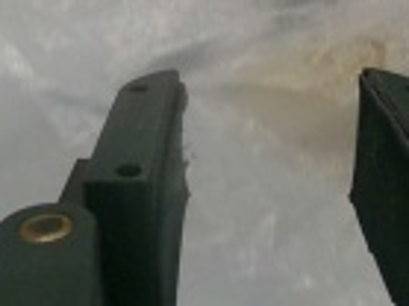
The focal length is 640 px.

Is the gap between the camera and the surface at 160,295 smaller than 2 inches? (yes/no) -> no
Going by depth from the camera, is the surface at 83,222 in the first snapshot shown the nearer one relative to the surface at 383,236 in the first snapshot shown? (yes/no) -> yes
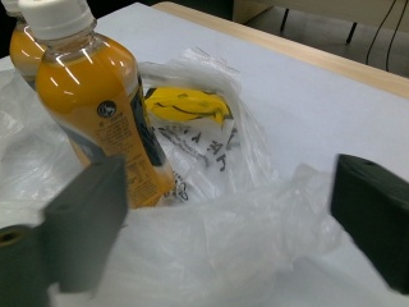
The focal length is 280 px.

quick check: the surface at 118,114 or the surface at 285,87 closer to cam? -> the surface at 118,114
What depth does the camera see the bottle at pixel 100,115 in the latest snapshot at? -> 6.1 inches
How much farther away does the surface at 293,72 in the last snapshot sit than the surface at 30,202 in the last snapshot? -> 4.2 inches
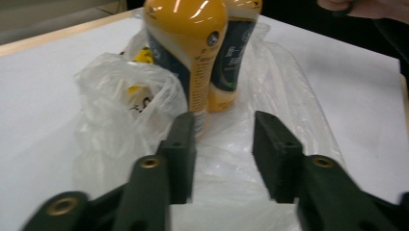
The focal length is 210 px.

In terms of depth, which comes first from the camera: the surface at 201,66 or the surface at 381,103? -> the surface at 201,66
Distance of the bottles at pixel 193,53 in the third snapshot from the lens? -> 5.7 inches
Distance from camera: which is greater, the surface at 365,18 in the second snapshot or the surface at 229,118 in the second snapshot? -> the surface at 365,18 in the second snapshot
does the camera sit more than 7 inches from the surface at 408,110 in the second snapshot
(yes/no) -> yes
